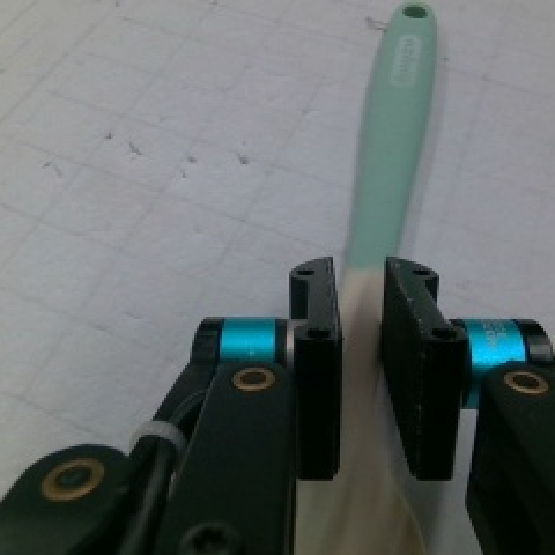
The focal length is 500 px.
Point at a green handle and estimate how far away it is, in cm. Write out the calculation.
Location: (401, 89)
Edges: (361, 130), (422, 142)
Apparent size = sqrt((422 - 361)**2 + (142 - 130)**2) = 62 px
True size ~ 1.8 cm
Distance from the camera = focal length * true size / apparent size = 500 * 1.8 / 62 = 14.5 cm
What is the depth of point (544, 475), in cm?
5.3
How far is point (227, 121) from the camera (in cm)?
14.5
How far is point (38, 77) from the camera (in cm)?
15.1
